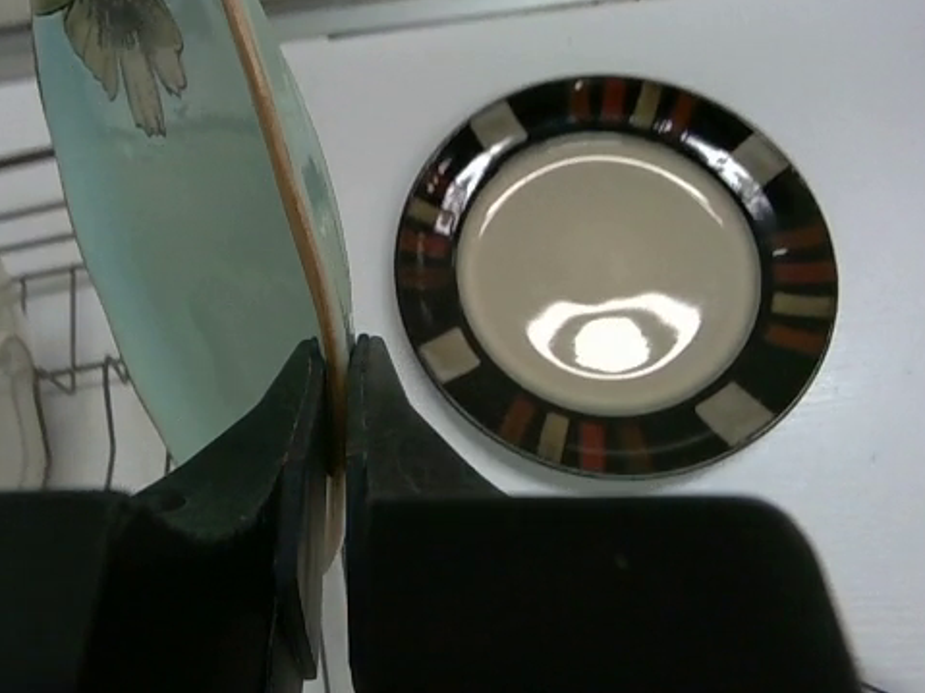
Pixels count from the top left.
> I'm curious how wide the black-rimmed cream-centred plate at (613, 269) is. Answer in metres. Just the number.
0.223
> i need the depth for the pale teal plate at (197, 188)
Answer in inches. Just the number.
7.0
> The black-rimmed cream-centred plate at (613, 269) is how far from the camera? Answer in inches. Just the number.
16.3
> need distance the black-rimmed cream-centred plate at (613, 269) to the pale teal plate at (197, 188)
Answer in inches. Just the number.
11.5
